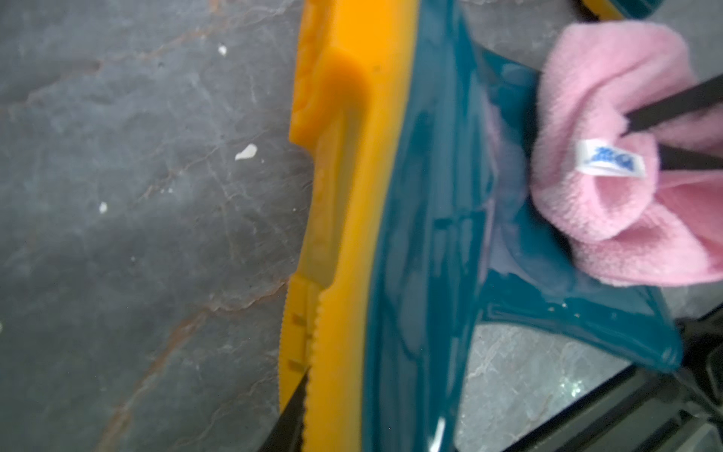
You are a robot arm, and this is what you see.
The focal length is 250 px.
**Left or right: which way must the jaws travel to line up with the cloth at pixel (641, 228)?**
Right

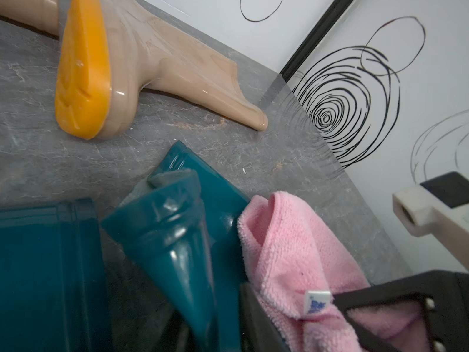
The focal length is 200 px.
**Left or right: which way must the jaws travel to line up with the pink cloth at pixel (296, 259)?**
Right

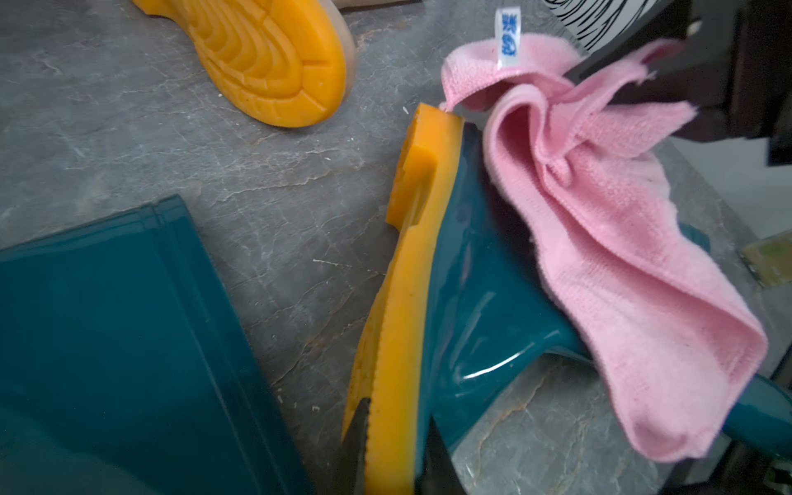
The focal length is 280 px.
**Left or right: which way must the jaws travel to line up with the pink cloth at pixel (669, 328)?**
Right

